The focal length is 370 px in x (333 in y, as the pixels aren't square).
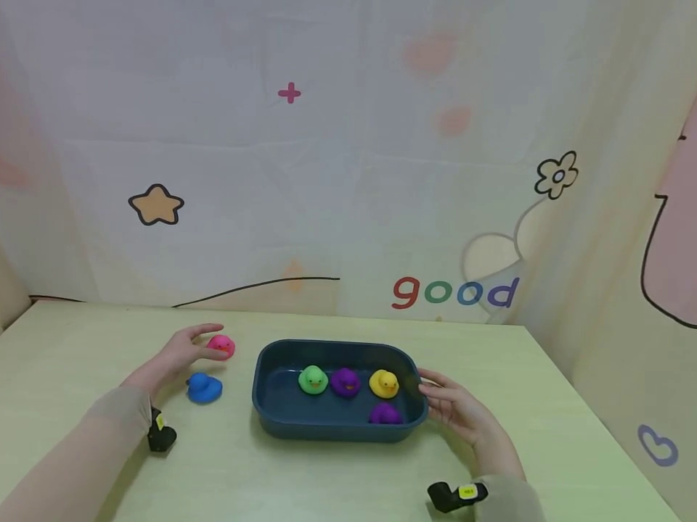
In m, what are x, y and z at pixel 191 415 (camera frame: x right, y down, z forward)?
(-0.230, 0.251, 0.522)

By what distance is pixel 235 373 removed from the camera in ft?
1.979

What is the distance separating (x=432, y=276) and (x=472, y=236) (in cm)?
11.4

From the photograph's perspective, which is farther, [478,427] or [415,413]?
[415,413]

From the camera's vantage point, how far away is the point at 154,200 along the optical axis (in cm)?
60.8

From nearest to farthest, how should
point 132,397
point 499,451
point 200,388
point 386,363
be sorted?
point 132,397
point 499,451
point 200,388
point 386,363

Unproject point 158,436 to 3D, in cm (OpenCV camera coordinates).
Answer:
(-24.4, 25.1, 45.6)

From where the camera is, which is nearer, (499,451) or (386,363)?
(499,451)

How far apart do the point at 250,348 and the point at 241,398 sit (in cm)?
10.9

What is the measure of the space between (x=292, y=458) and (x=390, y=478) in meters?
0.129

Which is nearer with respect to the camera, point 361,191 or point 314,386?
point 314,386

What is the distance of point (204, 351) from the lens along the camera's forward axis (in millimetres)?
567

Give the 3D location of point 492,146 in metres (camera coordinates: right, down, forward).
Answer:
(0.241, -0.215, 0.657)

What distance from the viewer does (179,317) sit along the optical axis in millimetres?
718

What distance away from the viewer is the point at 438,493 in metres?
0.450

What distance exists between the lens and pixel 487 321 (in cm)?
82.0

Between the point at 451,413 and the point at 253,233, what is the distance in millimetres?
460

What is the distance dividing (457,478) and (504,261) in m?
0.441

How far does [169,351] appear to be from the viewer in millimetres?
525

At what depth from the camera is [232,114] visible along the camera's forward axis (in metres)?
0.582

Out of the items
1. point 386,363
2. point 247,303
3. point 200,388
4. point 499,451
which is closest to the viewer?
point 499,451

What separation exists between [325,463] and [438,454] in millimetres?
158

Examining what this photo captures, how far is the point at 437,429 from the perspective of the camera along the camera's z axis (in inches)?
22.13
